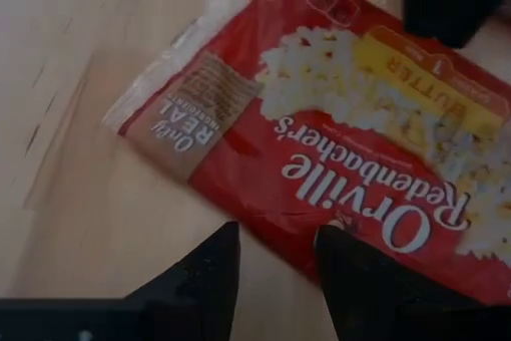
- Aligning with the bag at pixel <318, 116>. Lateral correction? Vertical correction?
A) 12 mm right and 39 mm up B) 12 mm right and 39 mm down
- A
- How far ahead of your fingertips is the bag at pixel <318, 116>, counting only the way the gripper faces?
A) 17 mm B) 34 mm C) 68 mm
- A
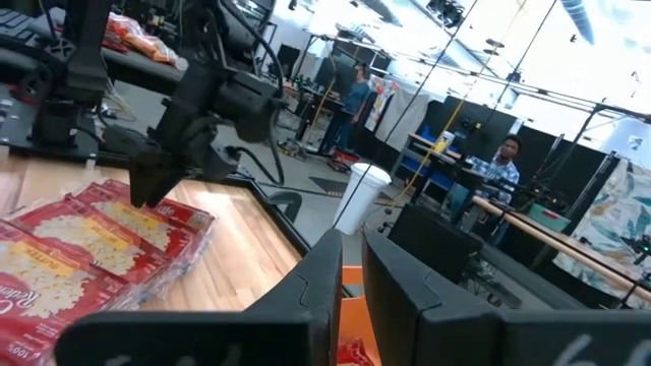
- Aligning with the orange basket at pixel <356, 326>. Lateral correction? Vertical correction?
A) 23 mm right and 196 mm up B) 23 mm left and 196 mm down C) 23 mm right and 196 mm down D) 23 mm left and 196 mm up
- C
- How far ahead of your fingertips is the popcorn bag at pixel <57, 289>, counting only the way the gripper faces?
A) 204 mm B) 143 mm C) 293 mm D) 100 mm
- B
